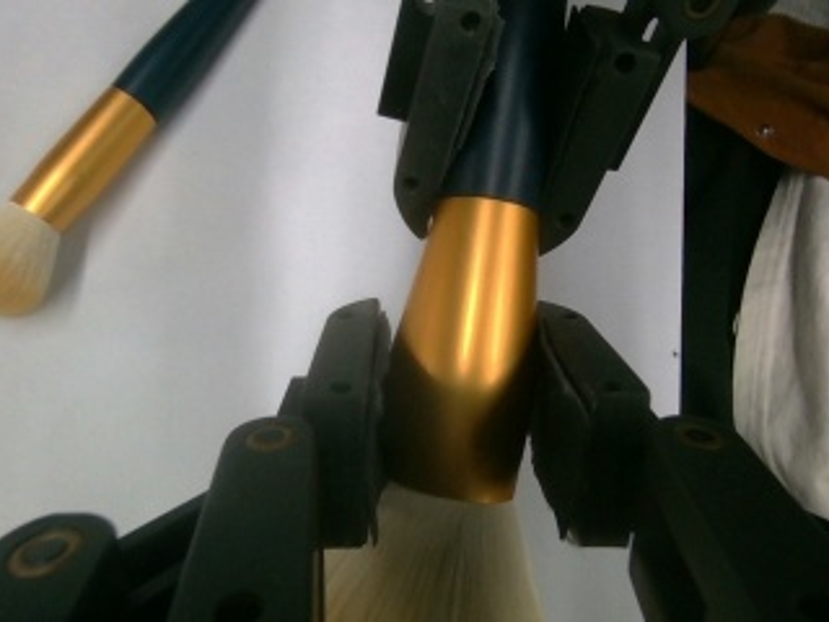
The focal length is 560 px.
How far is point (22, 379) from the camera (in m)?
0.17
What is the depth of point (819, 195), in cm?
30.6
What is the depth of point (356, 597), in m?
0.07
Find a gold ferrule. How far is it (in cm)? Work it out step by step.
Position in the image: (102, 138)
Edge pixels: (38, 215), (136, 101)
Size in the image = sqrt((136 - 38)**2 + (215 - 101)**2) = 150 px
True size ~ 4.5 cm
Depth = focal length * true size / size in the image = 560 * 4.5 / 150 = 16.8 cm
